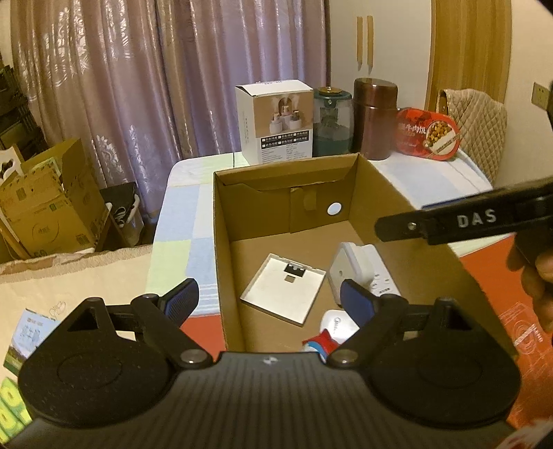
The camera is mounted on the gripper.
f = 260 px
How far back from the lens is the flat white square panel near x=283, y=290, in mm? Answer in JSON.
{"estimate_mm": 330}
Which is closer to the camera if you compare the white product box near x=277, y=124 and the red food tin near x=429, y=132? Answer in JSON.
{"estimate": "white product box"}
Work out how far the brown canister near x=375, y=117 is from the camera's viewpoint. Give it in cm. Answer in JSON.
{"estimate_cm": 53.6}
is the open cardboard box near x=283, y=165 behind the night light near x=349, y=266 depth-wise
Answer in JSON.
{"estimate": true}
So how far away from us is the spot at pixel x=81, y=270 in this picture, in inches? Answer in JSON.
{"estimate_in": 28.0}
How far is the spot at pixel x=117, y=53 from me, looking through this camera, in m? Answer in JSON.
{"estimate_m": 0.969}
